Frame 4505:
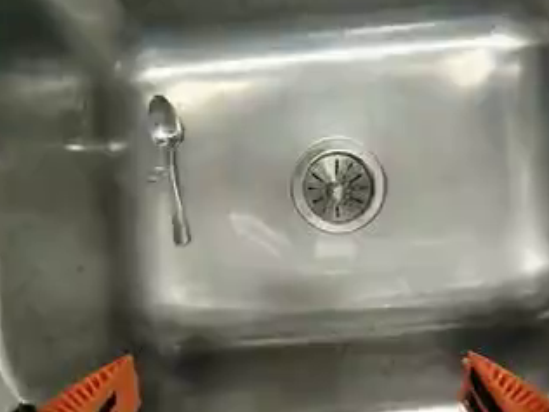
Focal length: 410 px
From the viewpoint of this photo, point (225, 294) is 0.46 m away.
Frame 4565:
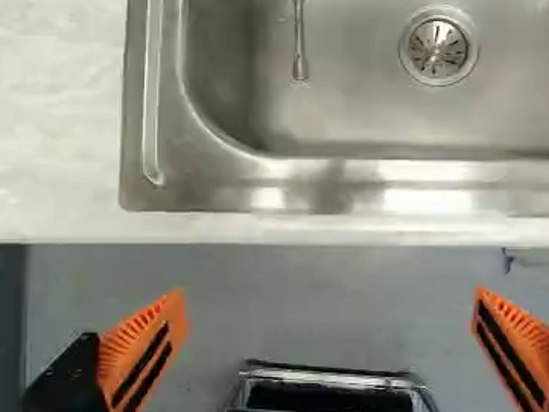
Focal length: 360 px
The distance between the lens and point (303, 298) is 1.17 m.
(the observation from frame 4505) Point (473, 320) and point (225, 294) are 0.28 m apart.
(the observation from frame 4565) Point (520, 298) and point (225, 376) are 1.02 m apart.
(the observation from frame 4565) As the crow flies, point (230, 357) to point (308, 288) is 0.34 m.
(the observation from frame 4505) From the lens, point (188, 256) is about 0.47 m away.
